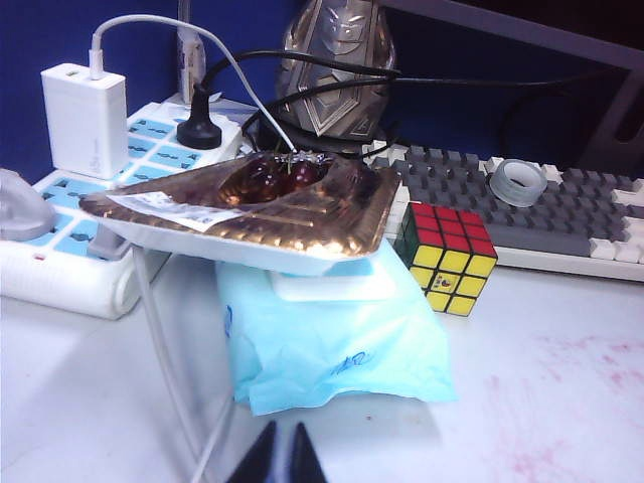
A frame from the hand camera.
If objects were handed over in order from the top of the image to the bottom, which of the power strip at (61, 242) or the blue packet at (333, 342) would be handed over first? the power strip
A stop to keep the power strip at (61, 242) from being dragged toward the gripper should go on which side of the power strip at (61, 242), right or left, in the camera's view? right
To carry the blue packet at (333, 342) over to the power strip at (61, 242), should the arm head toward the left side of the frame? yes
